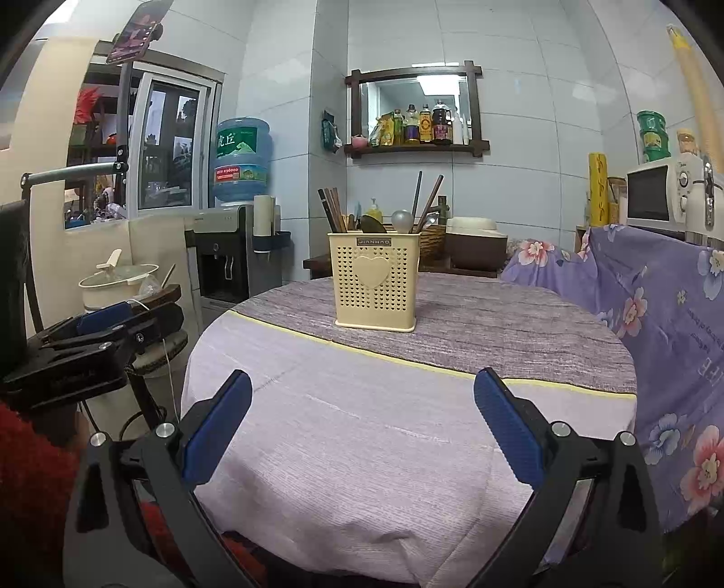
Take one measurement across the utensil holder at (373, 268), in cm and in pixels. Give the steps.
Real span ≈ 13.2 cm
Edges: (333, 279), (416, 282)
Span in pixels = √((416 - 333)² + (282 - 279)²) = 83 px
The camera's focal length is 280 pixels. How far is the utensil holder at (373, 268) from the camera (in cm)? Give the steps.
Depth = focal length · real span / span in pixels = 280 · 13.2 / 83 = 44.5 cm
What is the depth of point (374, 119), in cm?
136.2
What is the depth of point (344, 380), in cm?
30.9
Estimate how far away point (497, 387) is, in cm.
9.4
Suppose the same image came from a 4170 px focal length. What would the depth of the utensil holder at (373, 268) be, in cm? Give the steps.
Depth = focal length · real span / span in pixels = 4170 · 13.2 / 83 = 663.2 cm
